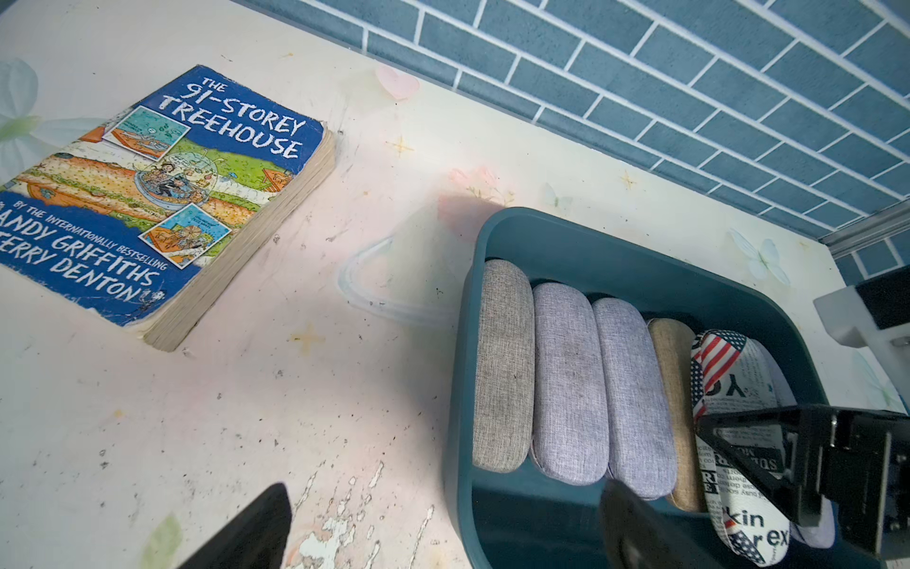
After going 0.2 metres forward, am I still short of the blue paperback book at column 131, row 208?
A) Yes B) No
B) No
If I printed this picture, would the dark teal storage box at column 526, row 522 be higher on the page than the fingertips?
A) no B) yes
A) no
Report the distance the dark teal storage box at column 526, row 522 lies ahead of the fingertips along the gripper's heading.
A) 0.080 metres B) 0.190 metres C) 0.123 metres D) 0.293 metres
A) 0.080 metres
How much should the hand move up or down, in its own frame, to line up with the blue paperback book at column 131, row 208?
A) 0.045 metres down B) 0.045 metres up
B) 0.045 metres up
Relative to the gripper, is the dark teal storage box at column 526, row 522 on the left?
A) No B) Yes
A) No
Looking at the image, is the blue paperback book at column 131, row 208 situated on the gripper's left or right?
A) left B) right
A) left
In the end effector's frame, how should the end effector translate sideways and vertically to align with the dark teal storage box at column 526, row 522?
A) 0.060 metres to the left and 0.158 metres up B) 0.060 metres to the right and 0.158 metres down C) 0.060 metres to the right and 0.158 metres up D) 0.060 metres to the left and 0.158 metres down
B) 0.060 metres to the right and 0.158 metres down
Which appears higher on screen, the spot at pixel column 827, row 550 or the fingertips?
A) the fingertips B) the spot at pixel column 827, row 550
A) the fingertips
